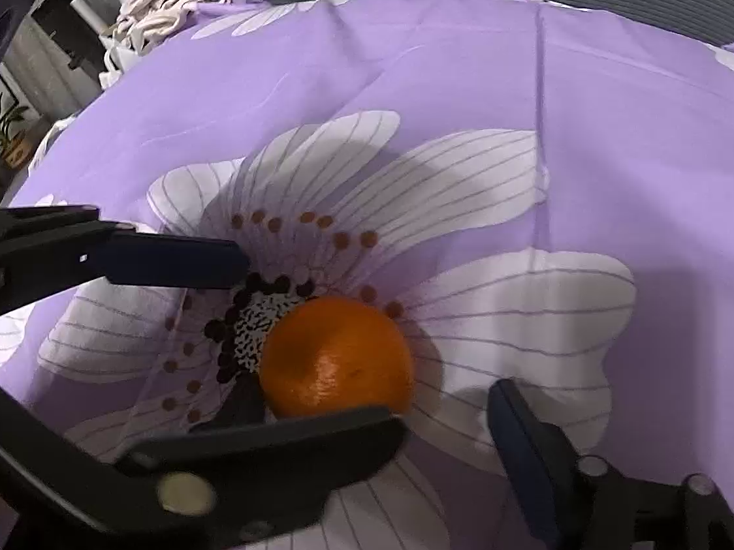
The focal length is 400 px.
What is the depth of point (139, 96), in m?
0.318
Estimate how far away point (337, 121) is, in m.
0.196
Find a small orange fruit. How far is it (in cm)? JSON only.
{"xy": [332, 353], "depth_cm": 10.3}
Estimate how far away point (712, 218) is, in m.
0.131
